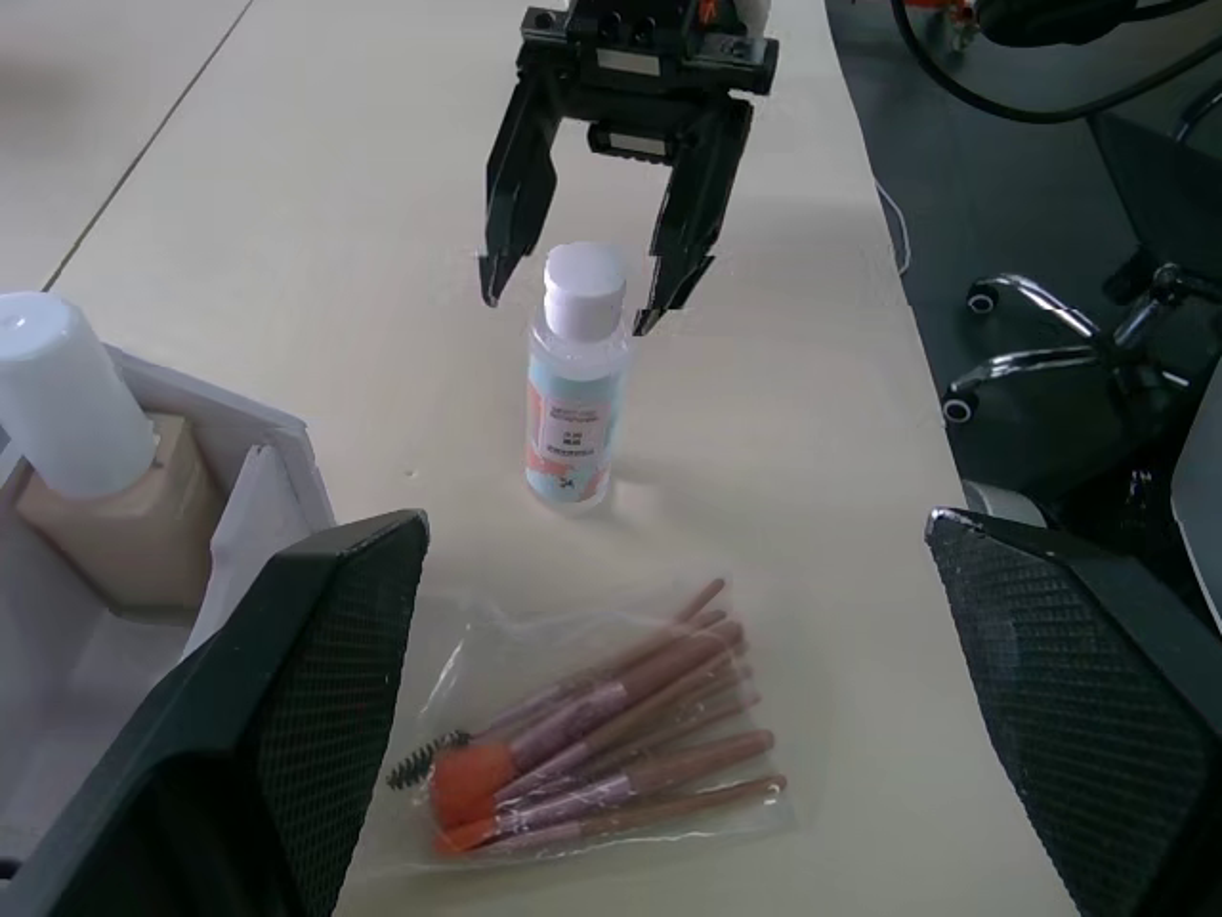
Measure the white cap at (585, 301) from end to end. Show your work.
True size ≈ 2.6 cm
Edges: (585, 243), (585, 341)
Size in pixels = 341 - 243 = 98 px
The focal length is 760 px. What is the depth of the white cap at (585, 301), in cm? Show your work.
Depth = focal length · true size / size in pixels = 760 · 2.6 / 98 = 20.2 cm
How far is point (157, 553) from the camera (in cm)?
18.7
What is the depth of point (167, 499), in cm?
18.5
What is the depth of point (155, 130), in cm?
39.0
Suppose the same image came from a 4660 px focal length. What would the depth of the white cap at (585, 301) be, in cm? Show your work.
Depth = focal length · true size / size in pixels = 4660 · 2.6 / 98 = 123.6 cm
